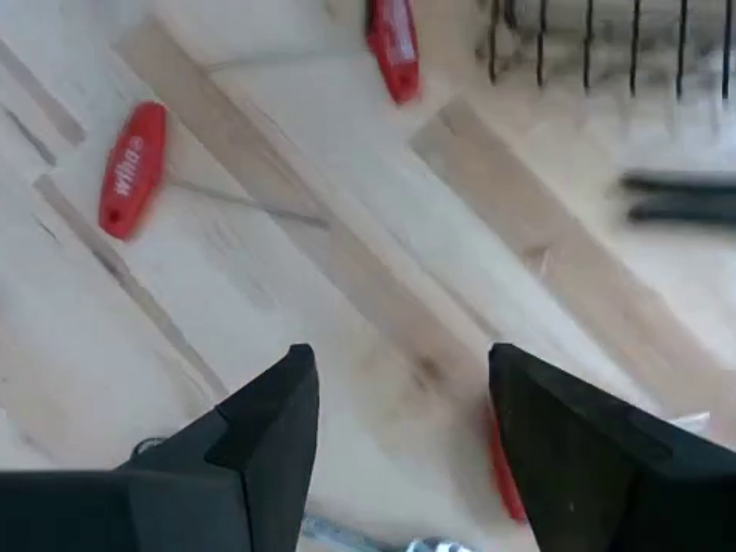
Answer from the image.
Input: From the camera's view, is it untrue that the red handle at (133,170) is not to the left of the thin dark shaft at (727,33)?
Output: yes
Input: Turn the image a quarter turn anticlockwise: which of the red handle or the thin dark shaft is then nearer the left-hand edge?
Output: the thin dark shaft
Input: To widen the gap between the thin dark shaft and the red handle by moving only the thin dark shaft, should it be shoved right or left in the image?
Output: right
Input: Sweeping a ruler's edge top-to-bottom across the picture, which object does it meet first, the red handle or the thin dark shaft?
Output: the thin dark shaft
